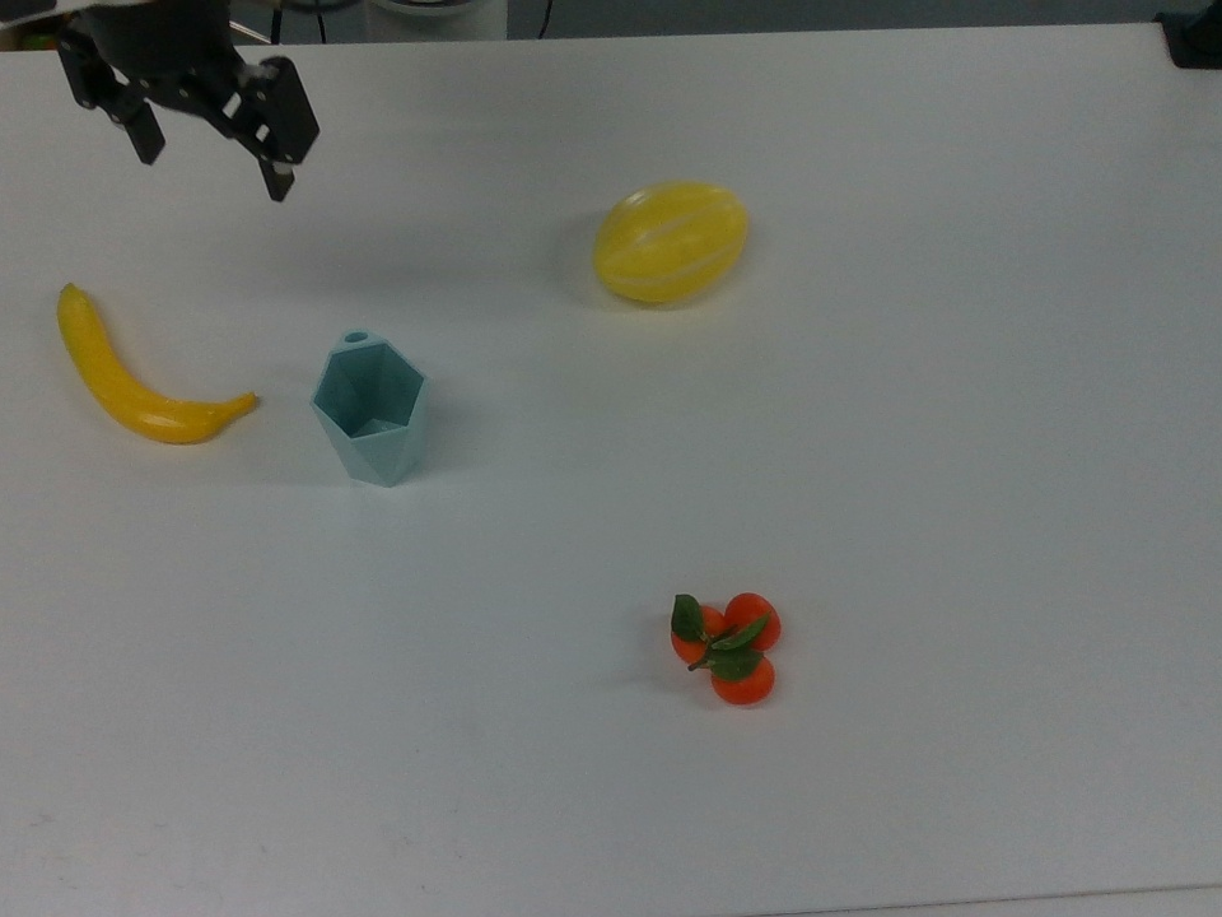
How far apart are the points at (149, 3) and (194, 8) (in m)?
0.022
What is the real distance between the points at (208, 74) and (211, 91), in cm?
1.2
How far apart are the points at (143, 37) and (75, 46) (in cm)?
8.9
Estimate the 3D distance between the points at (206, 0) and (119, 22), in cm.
4.7
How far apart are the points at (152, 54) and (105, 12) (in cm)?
3.0
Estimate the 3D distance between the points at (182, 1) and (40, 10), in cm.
6.9
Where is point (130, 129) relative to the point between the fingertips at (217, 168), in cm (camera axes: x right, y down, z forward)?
-4.6, -1.8, -2.7
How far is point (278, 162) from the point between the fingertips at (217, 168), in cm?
6.4
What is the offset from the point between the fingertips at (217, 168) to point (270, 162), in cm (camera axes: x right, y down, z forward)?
4.5, 0.8, -4.8
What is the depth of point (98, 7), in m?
0.578
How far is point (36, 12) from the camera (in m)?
0.551
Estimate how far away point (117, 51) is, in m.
0.598
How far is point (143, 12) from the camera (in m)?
0.575
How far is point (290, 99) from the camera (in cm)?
65.0
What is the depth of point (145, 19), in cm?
57.6
